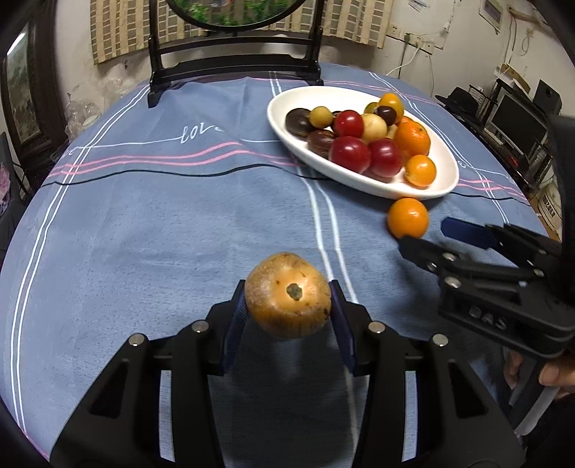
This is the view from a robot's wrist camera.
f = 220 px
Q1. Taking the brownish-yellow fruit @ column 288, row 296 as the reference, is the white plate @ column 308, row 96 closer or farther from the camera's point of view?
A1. farther

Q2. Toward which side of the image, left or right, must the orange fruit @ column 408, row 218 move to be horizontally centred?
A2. left

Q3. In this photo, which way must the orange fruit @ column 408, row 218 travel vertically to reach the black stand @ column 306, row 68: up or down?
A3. up

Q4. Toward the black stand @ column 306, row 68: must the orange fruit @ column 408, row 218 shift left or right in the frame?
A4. left

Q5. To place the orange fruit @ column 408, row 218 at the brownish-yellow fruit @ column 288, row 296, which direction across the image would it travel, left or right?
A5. left

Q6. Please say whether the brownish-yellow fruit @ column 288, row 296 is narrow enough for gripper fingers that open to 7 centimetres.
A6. Yes.

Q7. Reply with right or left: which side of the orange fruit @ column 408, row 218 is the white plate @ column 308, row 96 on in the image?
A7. left

